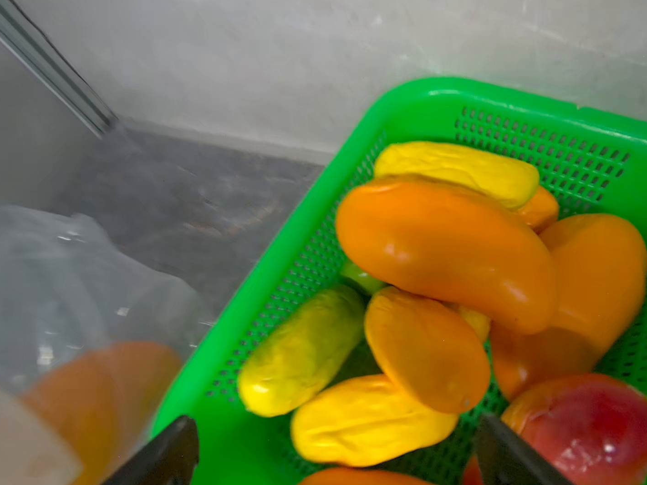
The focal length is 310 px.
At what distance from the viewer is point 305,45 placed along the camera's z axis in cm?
30.0

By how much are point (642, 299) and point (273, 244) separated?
263 millimetres

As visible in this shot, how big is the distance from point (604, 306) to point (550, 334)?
4.1 centimetres

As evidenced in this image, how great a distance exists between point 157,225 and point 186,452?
35.4cm

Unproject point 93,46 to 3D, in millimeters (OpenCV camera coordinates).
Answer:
(-304, -242, 437)

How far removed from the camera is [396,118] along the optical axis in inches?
10.38

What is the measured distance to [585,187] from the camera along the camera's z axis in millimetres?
232

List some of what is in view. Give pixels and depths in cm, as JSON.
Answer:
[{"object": "green basket", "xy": [535, 100], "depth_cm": 22.3}]

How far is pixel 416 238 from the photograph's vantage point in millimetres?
192

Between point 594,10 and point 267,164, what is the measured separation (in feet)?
1.082

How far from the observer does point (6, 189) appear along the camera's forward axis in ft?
1.526

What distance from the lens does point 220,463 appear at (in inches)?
8.28

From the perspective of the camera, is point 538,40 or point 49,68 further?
point 49,68

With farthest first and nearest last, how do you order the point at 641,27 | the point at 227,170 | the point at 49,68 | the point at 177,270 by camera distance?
the point at 49,68 → the point at 227,170 → the point at 177,270 → the point at 641,27

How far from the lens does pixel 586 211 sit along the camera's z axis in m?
0.243

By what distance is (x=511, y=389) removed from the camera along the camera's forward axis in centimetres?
19.8

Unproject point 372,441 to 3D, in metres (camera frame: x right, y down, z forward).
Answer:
(0.032, 0.121, 0.192)

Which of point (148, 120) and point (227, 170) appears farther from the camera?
point (148, 120)
